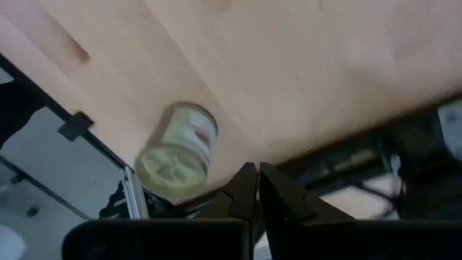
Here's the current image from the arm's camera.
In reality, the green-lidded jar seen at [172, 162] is 66mm wide.
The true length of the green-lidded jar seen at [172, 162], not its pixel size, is 117mm.
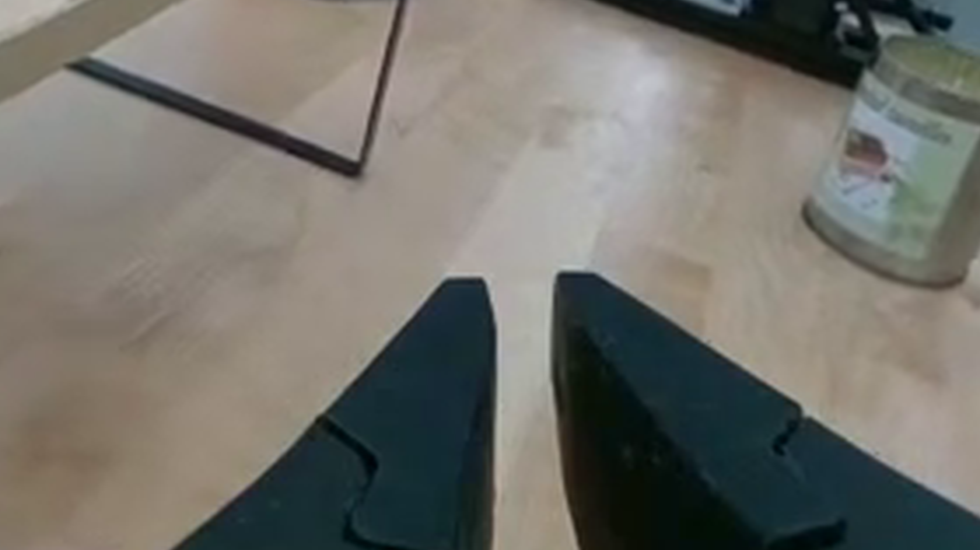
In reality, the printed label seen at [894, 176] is 49mm wide.
